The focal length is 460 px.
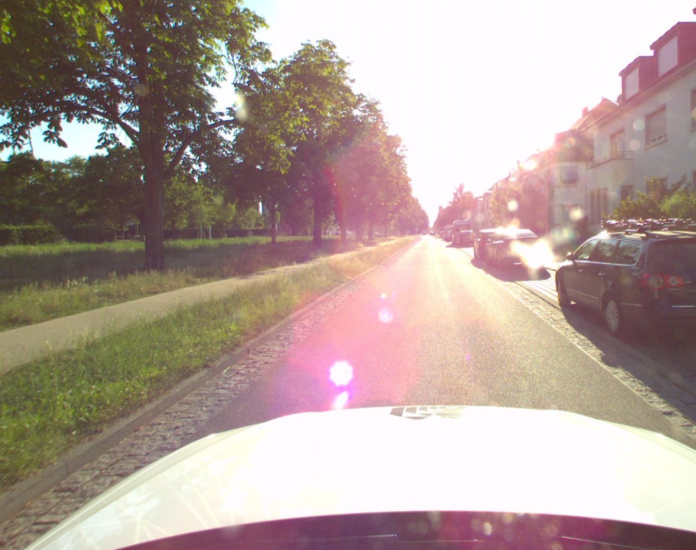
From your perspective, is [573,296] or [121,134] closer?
[573,296]

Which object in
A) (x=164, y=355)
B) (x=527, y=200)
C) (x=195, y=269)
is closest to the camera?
(x=164, y=355)

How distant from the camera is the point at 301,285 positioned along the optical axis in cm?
1193

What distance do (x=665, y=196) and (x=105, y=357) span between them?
53.0 ft

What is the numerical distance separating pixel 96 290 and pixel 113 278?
292 cm

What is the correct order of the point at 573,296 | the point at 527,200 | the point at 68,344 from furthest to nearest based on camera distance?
the point at 527,200 > the point at 573,296 > the point at 68,344

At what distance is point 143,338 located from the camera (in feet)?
21.2

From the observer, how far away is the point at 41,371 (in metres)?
5.19

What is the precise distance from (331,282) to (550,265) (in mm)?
9455

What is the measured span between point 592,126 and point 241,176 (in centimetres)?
1992

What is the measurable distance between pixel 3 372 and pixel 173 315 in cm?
304

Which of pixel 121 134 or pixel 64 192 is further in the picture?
pixel 64 192

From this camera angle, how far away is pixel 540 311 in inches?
328

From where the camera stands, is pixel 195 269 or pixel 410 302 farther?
pixel 195 269

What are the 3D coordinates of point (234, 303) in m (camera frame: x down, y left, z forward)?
(0.47, 1.88, 8.66)

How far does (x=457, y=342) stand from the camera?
637cm

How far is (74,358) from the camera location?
580 cm

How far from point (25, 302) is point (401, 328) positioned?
6793 mm

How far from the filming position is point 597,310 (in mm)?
6743

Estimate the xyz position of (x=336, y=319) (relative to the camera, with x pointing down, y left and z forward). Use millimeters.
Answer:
(769, 122, 8539)

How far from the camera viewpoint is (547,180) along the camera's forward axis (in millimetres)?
37318

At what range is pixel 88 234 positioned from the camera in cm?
4717

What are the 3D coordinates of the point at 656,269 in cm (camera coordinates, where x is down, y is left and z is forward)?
(-5, -387, 530)
